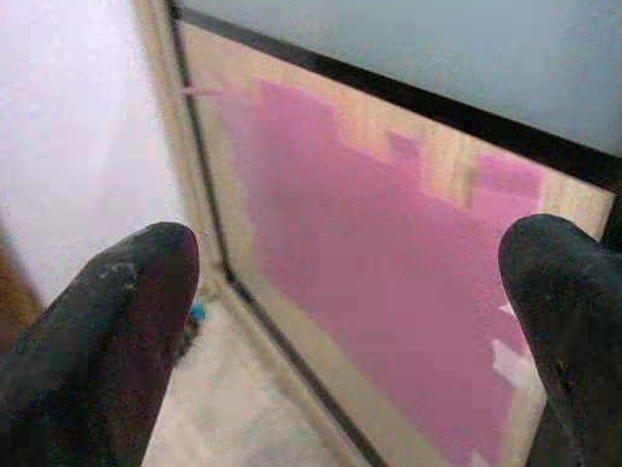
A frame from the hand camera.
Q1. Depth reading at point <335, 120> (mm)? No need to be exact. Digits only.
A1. 452

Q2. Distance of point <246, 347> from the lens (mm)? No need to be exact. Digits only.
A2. 1002

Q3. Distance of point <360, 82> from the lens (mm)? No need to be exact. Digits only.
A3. 401

